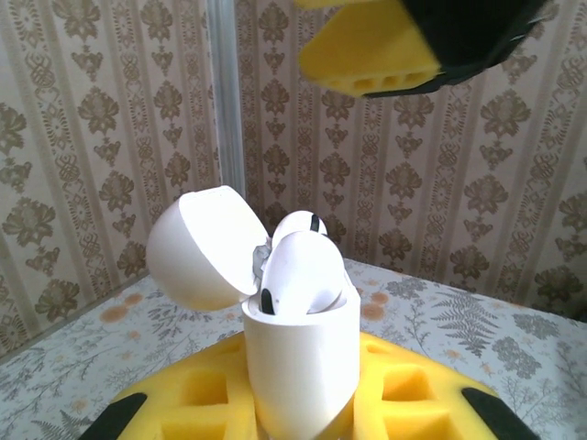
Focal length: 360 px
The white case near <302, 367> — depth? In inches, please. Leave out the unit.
2.3
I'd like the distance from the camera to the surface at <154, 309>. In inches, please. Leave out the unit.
22.7
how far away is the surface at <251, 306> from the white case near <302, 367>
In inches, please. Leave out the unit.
0.5
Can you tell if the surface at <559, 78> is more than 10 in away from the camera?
yes
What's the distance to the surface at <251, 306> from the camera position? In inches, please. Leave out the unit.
2.5
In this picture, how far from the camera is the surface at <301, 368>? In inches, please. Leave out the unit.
2.3
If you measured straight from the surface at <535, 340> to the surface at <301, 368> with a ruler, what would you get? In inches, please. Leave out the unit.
23.3
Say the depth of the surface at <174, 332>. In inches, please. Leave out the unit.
20.9
